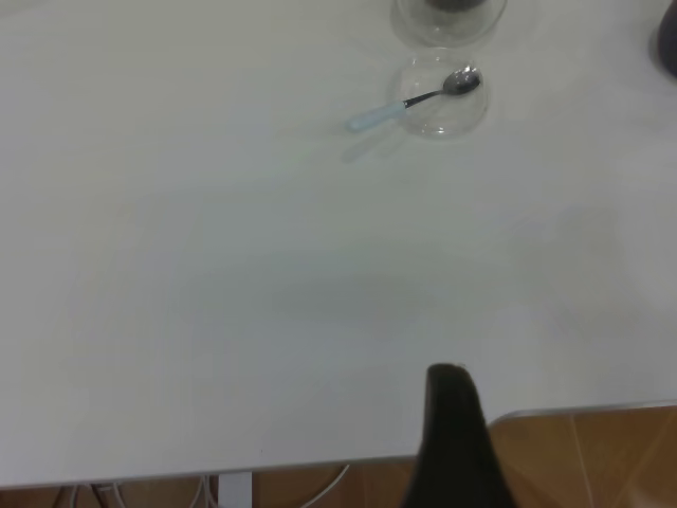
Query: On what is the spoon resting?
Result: The spoon is resting on a small clear round dish.
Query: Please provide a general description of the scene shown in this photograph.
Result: The photograph looks down on a largely empty white table with a few items near its upper edge, including clear round dishes and a small utensil. A dark, blurred object extends into view from the bottom, and a brown floor with some cables is visible beyond the table's lower edge.
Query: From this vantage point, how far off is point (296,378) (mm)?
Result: 474 millimeters or so.
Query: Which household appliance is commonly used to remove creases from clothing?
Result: A clothes iron.
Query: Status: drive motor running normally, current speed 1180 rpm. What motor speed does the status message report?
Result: The status message reports a motor speed of 1180 rpm.
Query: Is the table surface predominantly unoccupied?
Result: Yes, it is mostly empty.
